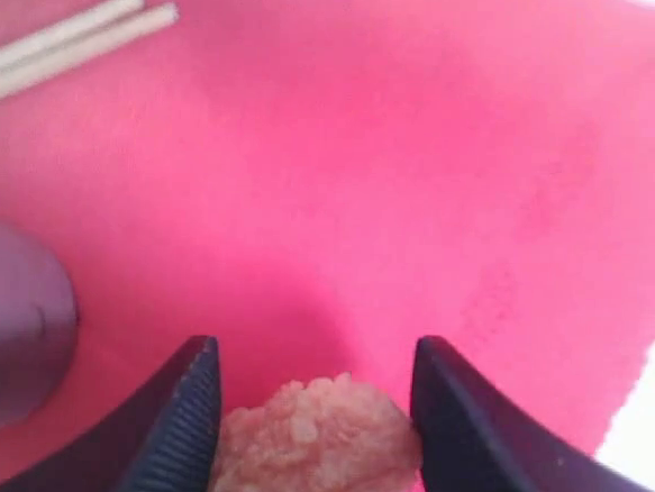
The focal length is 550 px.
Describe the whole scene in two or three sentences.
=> A bright pink surface fills most of the view, with a white area along the right side. Two dark gripper fingers reach in from the bottom with a lumpy orange-pink item between them. At the left are a rounded purple object and, above it, two thin pale sticks.
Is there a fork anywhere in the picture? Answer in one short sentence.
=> No, there is no fork in view.
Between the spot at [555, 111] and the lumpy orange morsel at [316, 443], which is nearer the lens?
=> The lumpy orange morsel at [316, 443]
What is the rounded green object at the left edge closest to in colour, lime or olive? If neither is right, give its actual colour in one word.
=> Purple
